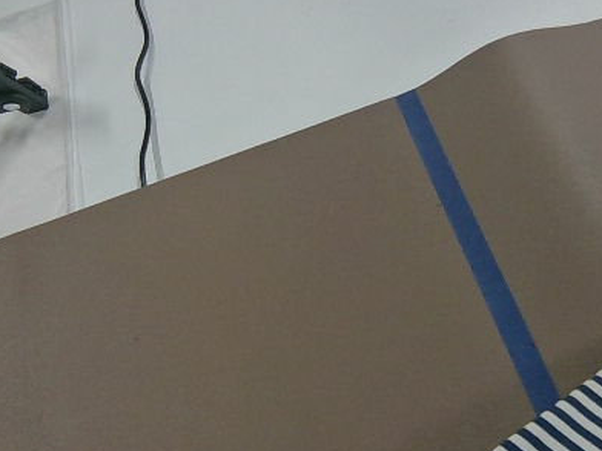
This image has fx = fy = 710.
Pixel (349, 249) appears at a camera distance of thirty centimetres.
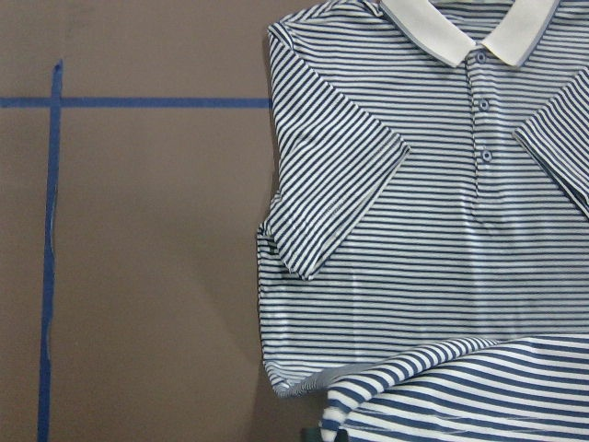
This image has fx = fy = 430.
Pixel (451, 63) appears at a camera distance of forty-three centimetres.
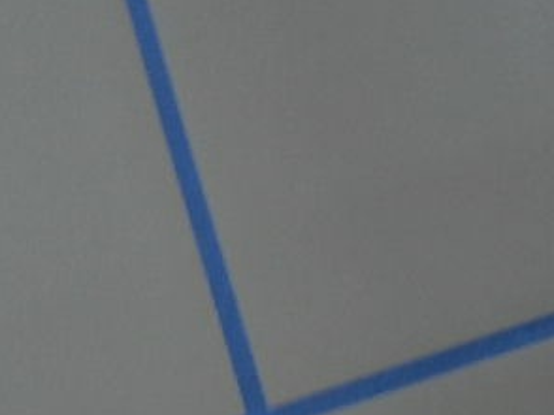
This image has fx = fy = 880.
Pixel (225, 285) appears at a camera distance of thirty-nine centimetres.
